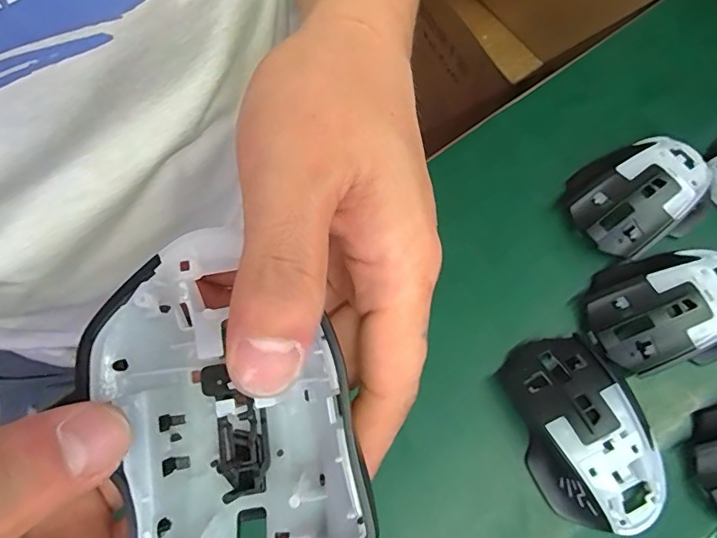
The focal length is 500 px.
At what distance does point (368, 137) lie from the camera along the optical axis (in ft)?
0.481

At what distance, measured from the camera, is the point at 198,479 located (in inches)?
6.55

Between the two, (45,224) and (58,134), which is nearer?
(58,134)

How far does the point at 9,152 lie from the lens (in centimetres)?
20.6

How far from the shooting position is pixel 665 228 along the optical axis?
0.328 metres

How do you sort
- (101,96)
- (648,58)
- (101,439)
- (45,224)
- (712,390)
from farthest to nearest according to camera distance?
(648,58) > (712,390) > (45,224) > (101,96) > (101,439)

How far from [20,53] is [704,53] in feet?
1.584

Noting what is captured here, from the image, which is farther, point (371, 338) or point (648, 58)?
point (648, 58)

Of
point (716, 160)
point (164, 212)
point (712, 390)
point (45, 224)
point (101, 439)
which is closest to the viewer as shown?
point (101, 439)

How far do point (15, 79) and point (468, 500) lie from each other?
315mm

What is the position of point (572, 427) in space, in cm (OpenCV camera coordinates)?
(12.3, 9.1, 28.4)

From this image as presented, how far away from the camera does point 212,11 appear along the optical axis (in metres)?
0.212

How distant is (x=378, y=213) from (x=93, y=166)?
0.159 m

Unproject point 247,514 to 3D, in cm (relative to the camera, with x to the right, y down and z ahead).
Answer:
(-3.6, 8.1, 16.5)

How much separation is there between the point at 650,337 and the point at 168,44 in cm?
31.3

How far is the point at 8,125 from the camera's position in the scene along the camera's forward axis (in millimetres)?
199

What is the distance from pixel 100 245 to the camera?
0.869ft

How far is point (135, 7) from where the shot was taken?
0.614 feet

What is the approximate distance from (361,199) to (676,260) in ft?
0.893

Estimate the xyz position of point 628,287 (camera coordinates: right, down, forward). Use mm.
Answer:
(176, 12, 319)

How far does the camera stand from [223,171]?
288 millimetres

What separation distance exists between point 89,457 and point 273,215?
79 millimetres

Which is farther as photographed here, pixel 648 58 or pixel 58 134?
pixel 648 58
